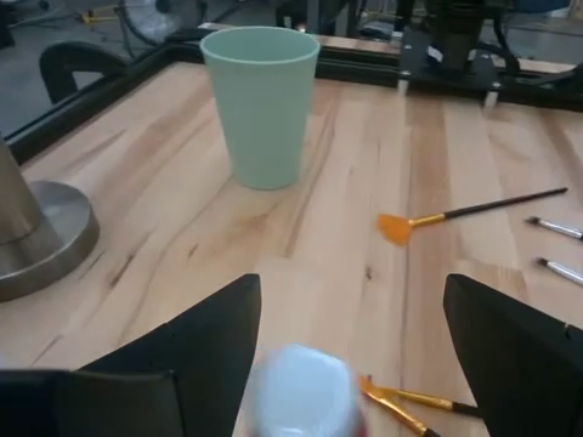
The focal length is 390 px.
Need depth of the point at (x=400, y=397) from the camera.
Options: 19.1 centimetres | 31.1 centimetres
Answer: 19.1 centimetres
How far apart are the point at (x=565, y=165) and the point at (x=5, y=162) in real space, point to point?
Options: 20.9 centimetres | 9.9 centimetres | 44.2 centimetres
Answer: 44.2 centimetres
Measure how much further back the point at (x=565, y=165) is relative to the point at (x=5, y=162).
Options: 19.0 centimetres | 30.1 centimetres | 12.1 centimetres
Answer: 12.1 centimetres
Figure out whether the point at (x=485, y=344) or the point at (x=215, y=29) is nearer the camera.
Options: the point at (x=485, y=344) | the point at (x=215, y=29)
Answer: the point at (x=485, y=344)
Which has the larger depth value, the point at (x=497, y=132) or the point at (x=114, y=340)?
Options: the point at (x=114, y=340) | the point at (x=497, y=132)
Answer: the point at (x=497, y=132)
Estimate the real-world distance between the point at (x=497, y=132) and the point at (x=485, y=344).
Options: 74.5 centimetres | 38.7 centimetres
Answer: 38.7 centimetres
Give the 3D distance separating the point at (x=114, y=340) and the point at (x=215, y=29).
Options: 27.8 centimetres | 54.8 centimetres | 107.8 centimetres
Answer: 54.8 centimetres
